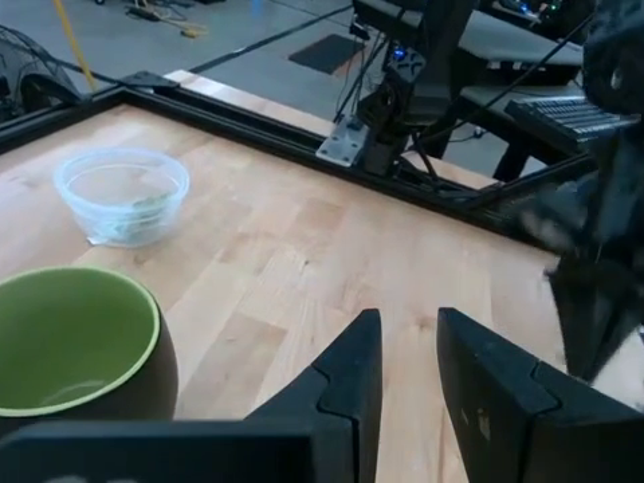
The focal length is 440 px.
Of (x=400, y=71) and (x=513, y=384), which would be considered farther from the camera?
(x=400, y=71)

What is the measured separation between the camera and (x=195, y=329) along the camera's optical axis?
35.2 centimetres

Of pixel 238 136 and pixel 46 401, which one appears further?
pixel 238 136

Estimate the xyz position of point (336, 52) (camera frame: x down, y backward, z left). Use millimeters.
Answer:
(-1852, -4283, -149)

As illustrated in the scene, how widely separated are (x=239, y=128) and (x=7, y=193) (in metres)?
0.275

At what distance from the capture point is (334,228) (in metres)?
0.500

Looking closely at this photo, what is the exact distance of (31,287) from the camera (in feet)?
0.755

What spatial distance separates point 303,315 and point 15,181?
0.312 meters

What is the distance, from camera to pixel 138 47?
327.6cm

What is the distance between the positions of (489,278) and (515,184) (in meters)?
0.138

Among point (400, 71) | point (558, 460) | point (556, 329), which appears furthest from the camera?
point (400, 71)

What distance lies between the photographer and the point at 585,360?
0.270 meters

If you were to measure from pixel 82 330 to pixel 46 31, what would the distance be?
11.683ft

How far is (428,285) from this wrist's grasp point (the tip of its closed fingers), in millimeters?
357

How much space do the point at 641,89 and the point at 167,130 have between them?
529mm

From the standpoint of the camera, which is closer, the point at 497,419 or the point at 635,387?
the point at 497,419

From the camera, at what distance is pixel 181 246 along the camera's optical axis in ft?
1.393

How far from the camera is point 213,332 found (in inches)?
13.90

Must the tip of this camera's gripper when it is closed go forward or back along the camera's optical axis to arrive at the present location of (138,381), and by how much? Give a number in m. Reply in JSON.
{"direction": "forward", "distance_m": 0.096}

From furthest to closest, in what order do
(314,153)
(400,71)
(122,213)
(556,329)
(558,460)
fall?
1. (314,153)
2. (400,71)
3. (556,329)
4. (122,213)
5. (558,460)

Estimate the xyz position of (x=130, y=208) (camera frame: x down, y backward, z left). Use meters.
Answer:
(-0.027, -0.371, 0.155)

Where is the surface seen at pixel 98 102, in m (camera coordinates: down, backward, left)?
(-0.177, -0.585, 0.283)

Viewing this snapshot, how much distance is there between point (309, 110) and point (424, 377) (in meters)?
2.832

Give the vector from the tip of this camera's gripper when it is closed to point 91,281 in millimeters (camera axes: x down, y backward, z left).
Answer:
(1, -132, 141)

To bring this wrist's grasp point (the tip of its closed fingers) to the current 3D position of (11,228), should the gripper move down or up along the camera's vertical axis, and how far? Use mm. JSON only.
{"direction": "up", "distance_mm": 31}

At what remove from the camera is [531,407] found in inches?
2.25

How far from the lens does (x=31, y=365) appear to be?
23.7cm
